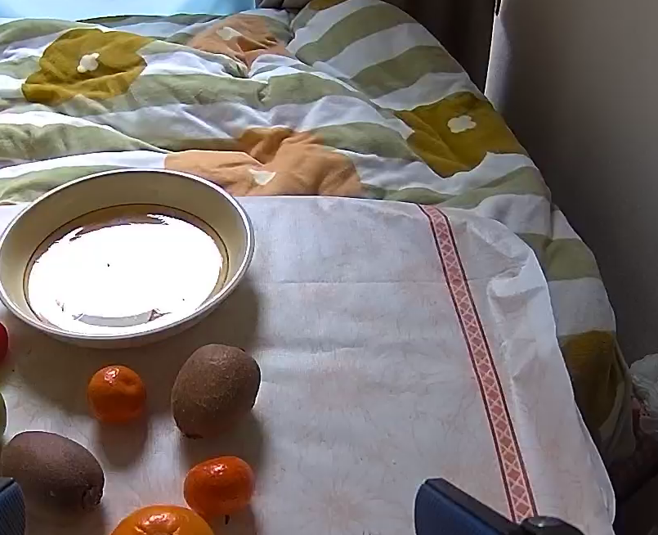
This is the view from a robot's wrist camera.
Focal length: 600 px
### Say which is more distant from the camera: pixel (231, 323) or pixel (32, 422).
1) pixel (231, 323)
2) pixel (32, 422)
1)

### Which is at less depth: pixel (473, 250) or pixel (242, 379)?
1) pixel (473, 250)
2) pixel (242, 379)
2)

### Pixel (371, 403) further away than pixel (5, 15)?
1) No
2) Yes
1)

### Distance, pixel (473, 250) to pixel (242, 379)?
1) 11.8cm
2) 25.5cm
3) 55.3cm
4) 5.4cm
2)

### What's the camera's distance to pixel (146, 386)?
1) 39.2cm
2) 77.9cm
1)

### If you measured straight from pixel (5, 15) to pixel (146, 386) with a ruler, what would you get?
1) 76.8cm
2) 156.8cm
2)

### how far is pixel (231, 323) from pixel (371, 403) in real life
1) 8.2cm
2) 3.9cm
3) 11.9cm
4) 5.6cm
3)

